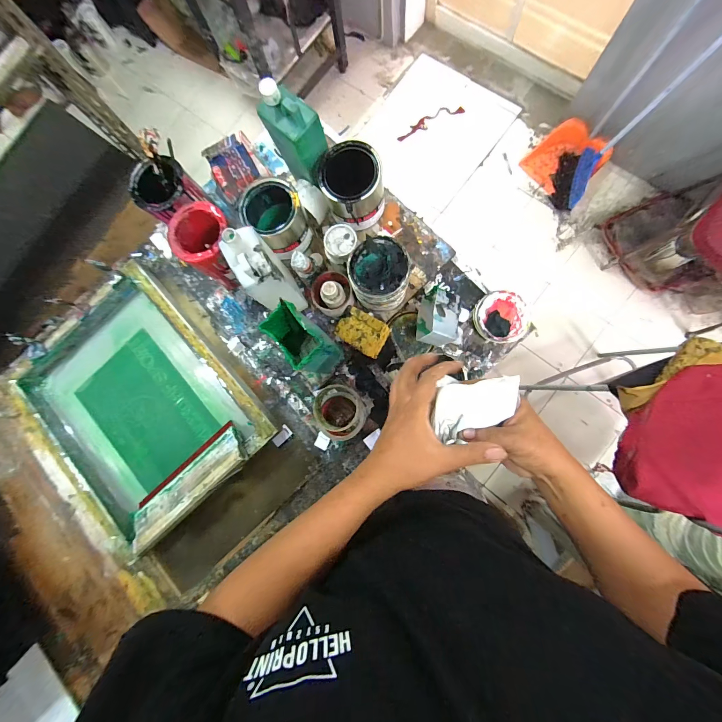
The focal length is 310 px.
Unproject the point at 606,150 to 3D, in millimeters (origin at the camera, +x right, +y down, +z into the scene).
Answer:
(1009, -865, 1272)

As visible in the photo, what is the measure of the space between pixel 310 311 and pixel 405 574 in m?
0.55

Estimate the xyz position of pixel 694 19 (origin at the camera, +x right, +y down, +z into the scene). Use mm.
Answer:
(989, -1014, 919)

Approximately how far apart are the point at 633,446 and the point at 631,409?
9.0cm

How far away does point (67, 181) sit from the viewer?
1.09 meters

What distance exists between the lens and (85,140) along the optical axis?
1.09 metres

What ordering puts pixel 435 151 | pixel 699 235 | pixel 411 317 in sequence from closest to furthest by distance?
pixel 411 317 < pixel 699 235 < pixel 435 151

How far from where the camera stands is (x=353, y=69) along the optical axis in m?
1.67

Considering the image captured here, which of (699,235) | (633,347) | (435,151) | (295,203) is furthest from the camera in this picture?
(435,151)

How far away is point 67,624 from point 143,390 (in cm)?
51.9

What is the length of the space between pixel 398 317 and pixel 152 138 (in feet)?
1.82

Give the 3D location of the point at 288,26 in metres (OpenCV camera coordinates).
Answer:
(-0.317, -1.454, 1.347)

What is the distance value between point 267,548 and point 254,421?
1.065 feet

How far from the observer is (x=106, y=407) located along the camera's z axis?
680mm

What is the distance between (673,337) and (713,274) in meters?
0.28

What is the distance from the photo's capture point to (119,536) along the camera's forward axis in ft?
2.06

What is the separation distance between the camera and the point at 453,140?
158.1 cm

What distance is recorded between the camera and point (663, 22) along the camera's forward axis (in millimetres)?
988

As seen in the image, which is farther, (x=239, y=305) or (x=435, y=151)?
(x=435, y=151)

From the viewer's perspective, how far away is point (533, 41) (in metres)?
1.39

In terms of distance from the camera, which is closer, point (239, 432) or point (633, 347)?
point (239, 432)

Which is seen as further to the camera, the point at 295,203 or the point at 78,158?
the point at 78,158

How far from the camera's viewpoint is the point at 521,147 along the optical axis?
4.955ft
